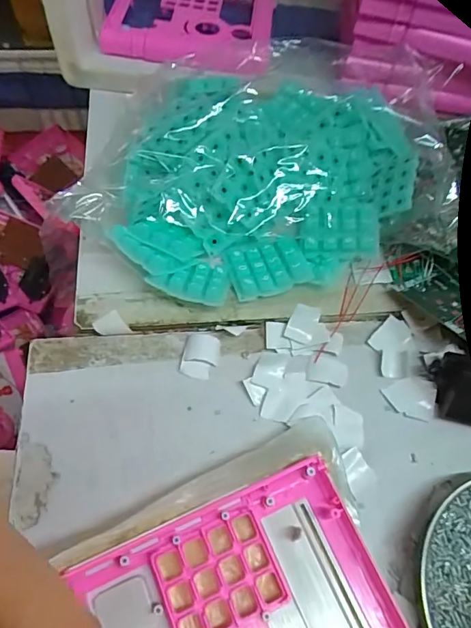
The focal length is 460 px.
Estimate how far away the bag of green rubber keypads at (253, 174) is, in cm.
37.3
